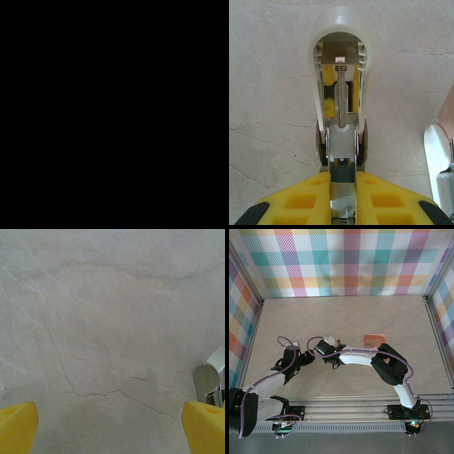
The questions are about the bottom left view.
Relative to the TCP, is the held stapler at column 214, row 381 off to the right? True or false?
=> true
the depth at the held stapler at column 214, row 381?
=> around 16.8 centimeters
